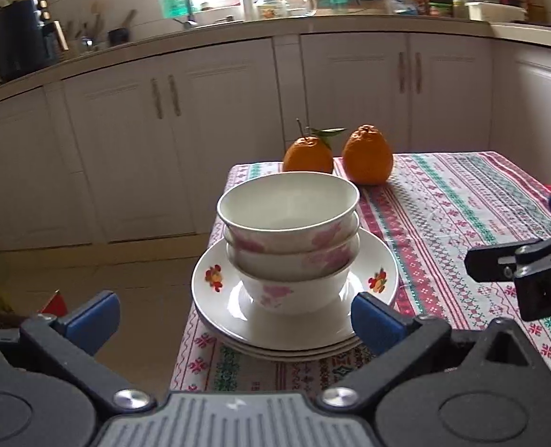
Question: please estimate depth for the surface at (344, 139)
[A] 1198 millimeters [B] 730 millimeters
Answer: A

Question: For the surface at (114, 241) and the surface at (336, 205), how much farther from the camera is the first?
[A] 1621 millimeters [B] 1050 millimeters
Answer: B

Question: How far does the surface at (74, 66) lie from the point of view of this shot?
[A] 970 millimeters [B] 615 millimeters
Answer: A

